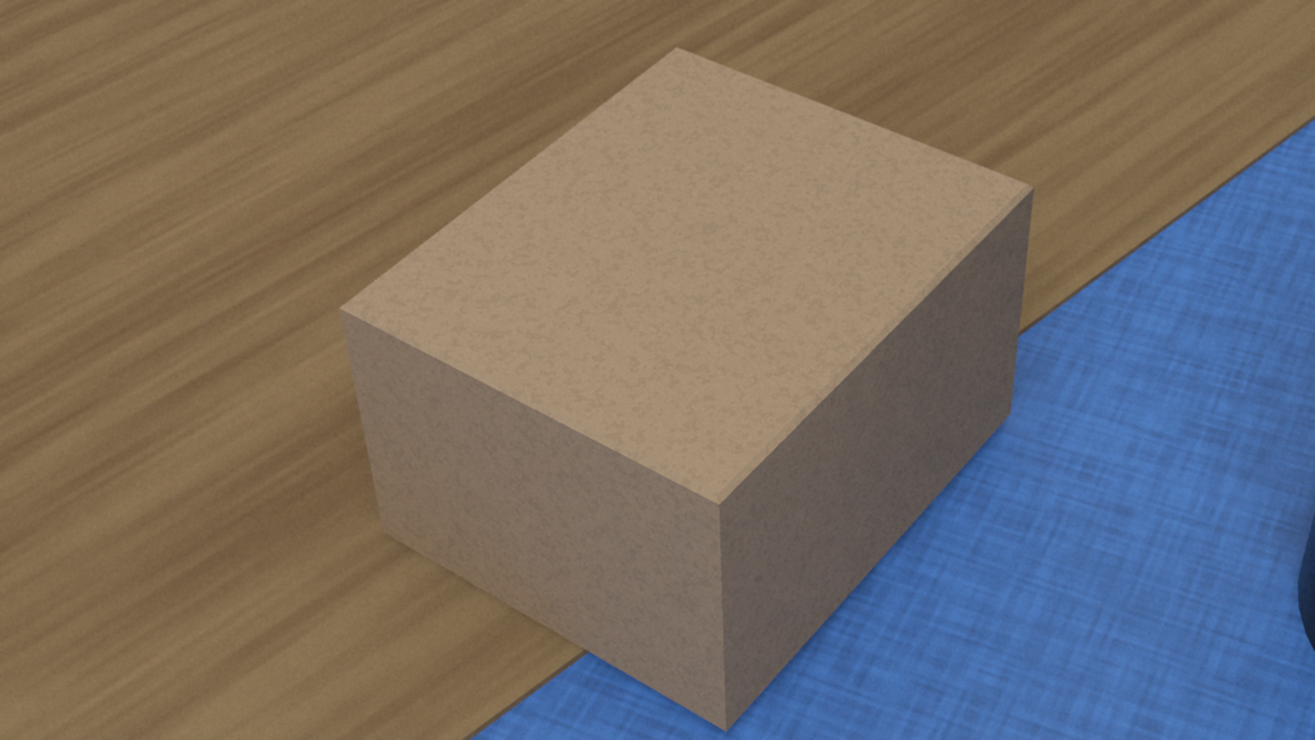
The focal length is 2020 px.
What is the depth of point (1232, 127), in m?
0.388
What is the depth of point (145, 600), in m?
0.310
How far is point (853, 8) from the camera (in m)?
0.424
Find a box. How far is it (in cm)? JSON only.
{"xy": [692, 372], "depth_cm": 27.2}
